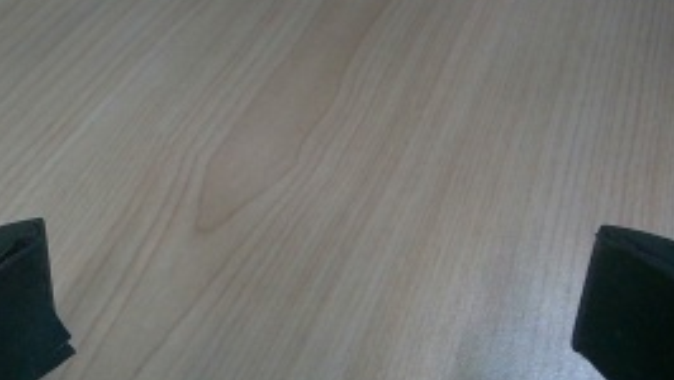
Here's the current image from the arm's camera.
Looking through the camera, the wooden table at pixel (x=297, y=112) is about 16.7 cm away.
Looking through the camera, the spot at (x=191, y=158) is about 15.5 cm away.
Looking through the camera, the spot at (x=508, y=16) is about 20.1 cm away.
